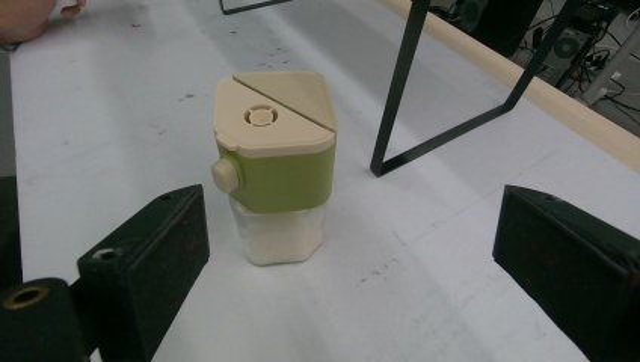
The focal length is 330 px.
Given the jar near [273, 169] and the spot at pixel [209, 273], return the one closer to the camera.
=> The jar near [273, 169]
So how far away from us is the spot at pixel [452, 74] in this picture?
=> 408 mm
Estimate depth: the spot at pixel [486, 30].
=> 1493 mm
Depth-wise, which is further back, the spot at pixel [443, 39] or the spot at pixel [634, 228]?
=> The spot at pixel [443, 39]
